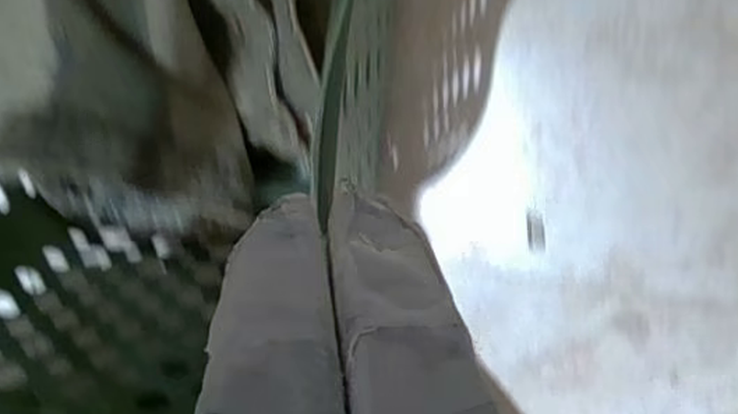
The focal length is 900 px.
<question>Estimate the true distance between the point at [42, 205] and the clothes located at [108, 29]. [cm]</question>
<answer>14.1</answer>
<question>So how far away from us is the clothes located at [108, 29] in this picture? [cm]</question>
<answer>45.8</answer>
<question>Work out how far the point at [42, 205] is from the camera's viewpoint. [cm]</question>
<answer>54.1</answer>
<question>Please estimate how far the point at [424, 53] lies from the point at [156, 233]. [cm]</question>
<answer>19.8</answer>
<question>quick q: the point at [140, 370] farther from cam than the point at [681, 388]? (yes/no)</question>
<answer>No</answer>
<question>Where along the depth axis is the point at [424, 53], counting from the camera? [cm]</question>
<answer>56.4</answer>
